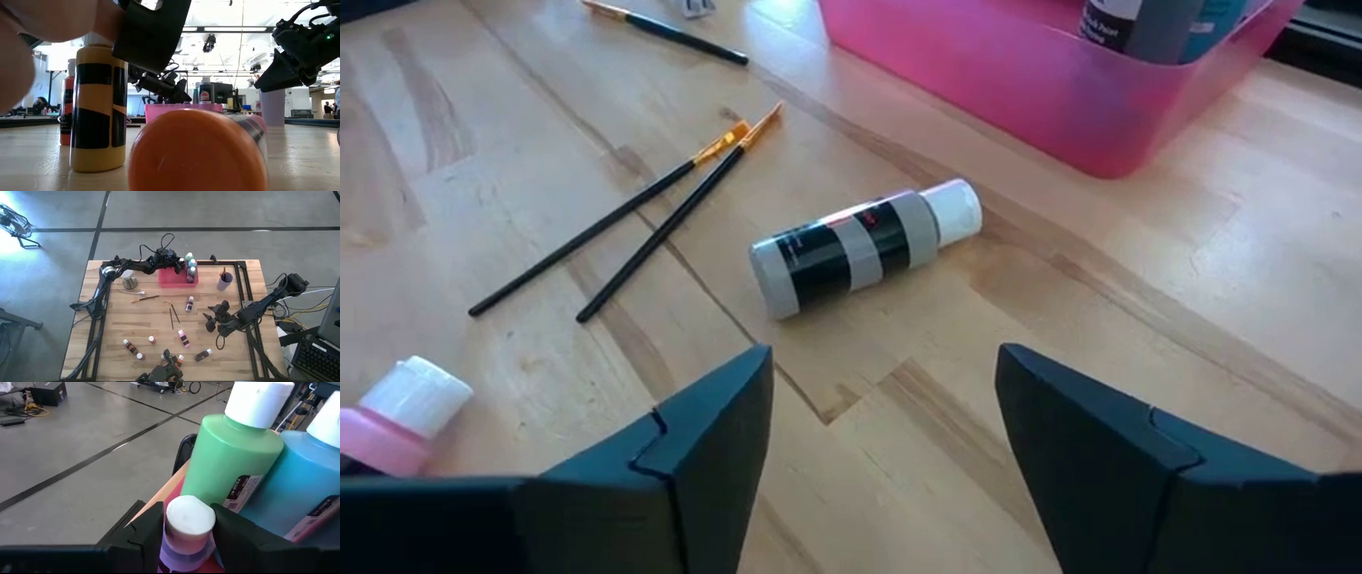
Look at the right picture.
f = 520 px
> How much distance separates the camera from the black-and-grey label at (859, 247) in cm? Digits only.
21.3
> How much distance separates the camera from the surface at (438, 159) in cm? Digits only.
31.5
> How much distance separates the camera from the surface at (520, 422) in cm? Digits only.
20.3
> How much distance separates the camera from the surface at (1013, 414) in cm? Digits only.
10.2
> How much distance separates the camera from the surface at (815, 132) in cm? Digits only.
30.8
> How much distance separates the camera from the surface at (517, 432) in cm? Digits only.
20.0
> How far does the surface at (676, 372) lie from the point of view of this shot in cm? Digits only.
21.2
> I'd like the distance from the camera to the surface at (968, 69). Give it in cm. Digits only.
28.5
